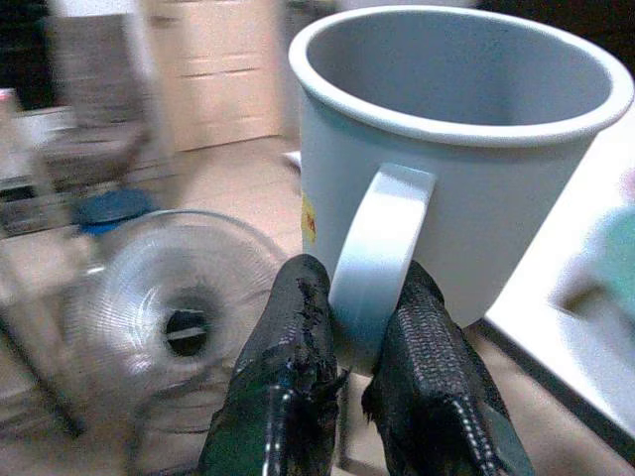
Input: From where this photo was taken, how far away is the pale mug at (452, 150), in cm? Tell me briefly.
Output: The pale mug at (452, 150) appears at a camera distance of 7.9 centimeters.
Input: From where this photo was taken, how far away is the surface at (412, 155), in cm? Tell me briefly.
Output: The surface at (412, 155) appears at a camera distance of 8.2 centimeters.
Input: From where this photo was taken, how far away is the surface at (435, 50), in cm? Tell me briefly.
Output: The surface at (435, 50) appears at a camera distance of 13.4 centimeters.
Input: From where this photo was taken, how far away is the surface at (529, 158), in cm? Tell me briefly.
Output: The surface at (529, 158) appears at a camera distance of 8.4 centimeters.
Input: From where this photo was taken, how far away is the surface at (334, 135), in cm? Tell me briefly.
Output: The surface at (334, 135) appears at a camera distance of 9.3 centimeters.
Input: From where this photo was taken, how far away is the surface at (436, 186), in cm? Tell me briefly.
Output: The surface at (436, 186) appears at a camera distance of 8.6 centimeters.
